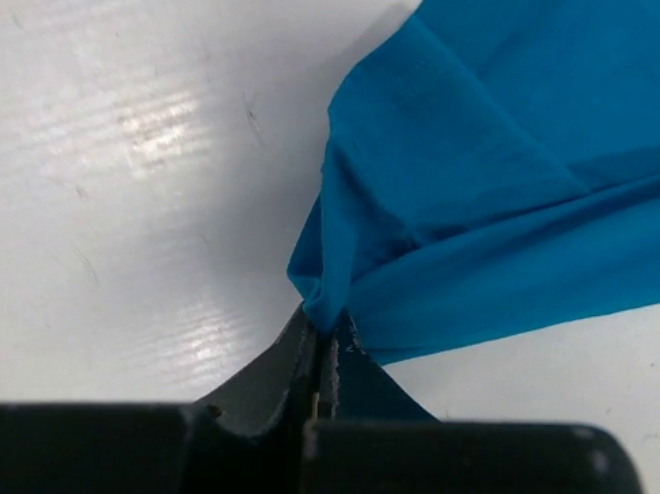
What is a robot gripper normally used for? It is used to grasp, hold and move objects.
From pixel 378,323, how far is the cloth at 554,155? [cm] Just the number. 9.1
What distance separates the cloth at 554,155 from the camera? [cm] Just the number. 19.5
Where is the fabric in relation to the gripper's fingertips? Pinched between the fingertips
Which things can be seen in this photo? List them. Blue fabric, black gripper, pale shiny surface
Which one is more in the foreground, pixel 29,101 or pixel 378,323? pixel 29,101
